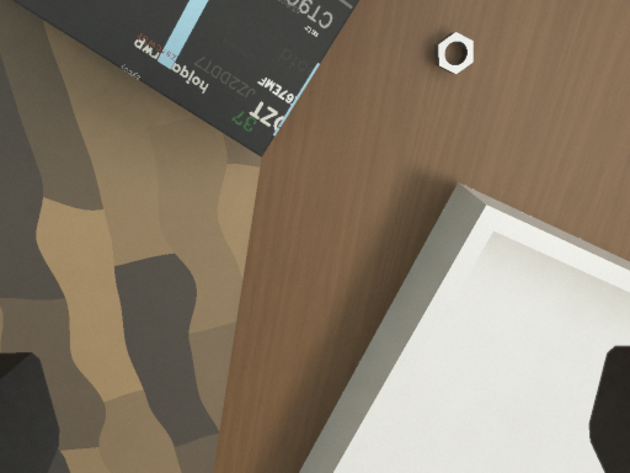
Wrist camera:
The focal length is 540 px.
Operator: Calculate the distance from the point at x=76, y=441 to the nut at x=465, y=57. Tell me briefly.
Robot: Just about 24.4 cm.
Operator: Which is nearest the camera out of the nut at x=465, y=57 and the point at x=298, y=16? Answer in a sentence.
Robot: I'd say the point at x=298, y=16.
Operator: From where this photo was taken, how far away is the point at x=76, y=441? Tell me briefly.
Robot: Estimated at 25.8 cm.
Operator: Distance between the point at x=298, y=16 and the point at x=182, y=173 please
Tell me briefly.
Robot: Best guess: 8.4 cm.
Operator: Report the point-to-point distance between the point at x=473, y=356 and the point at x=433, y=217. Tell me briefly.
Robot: approx 6.9 cm
